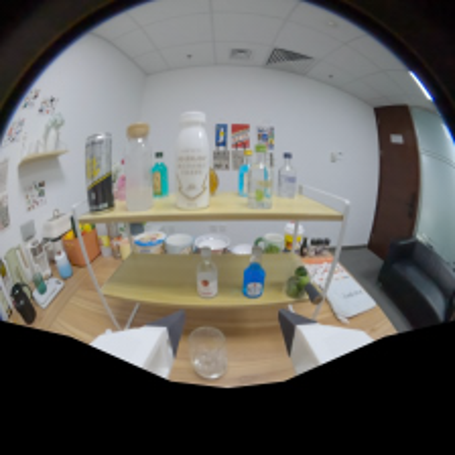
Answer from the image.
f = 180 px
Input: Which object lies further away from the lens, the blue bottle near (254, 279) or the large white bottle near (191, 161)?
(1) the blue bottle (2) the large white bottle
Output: (1) the blue bottle
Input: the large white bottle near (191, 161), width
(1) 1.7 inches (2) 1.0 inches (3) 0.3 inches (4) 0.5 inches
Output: (1) 1.7 inches
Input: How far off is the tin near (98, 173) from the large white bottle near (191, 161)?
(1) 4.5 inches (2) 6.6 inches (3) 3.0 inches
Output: (2) 6.6 inches
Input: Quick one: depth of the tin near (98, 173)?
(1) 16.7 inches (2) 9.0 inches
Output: (2) 9.0 inches
